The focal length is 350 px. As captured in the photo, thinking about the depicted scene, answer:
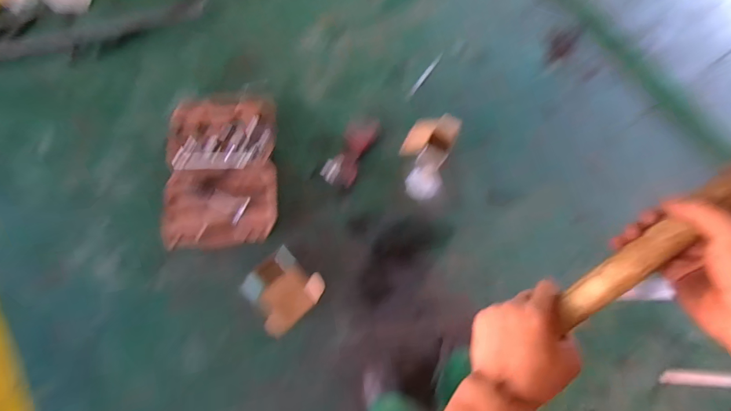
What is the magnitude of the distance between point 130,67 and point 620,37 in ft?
7.50

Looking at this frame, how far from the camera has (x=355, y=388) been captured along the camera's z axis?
3.963 ft

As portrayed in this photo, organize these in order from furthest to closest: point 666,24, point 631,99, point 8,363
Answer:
point 666,24 → point 631,99 → point 8,363

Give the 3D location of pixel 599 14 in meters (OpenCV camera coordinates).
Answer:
(1.083, -0.887, 1.607)

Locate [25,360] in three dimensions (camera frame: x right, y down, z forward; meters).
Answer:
(-1.006, 0.458, 1.025)

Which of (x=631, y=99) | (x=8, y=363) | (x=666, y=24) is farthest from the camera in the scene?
(x=666, y=24)

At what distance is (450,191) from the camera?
138.3cm

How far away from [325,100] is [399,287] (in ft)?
2.62

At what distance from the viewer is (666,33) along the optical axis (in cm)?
188.2

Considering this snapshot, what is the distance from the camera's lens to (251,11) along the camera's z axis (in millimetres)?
1788

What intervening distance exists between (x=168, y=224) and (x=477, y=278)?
116.5cm

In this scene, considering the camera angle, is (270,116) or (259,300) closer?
(259,300)

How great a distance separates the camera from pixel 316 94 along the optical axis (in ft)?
4.65

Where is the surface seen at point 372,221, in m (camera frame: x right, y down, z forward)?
(0.026, 0.064, 1.338)

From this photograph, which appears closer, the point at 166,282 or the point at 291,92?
the point at 166,282

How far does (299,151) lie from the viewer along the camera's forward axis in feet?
4.34

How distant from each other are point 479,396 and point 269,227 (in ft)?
3.57

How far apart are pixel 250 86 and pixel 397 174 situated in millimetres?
711

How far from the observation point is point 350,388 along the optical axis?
3.978 ft

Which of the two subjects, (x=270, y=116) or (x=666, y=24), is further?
(x=666, y=24)

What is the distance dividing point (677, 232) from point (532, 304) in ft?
0.45

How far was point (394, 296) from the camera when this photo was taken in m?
1.28

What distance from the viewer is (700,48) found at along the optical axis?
185.9 centimetres
